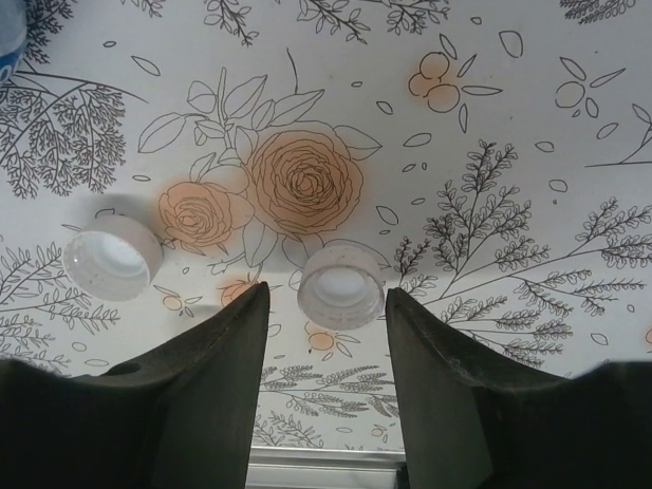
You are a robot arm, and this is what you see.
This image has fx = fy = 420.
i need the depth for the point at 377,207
14.4 cm
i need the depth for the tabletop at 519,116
12.5 cm
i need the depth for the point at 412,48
11.7 cm
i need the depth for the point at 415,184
13.8 cm
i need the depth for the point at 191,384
6.8 cm
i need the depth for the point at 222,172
14.0 cm
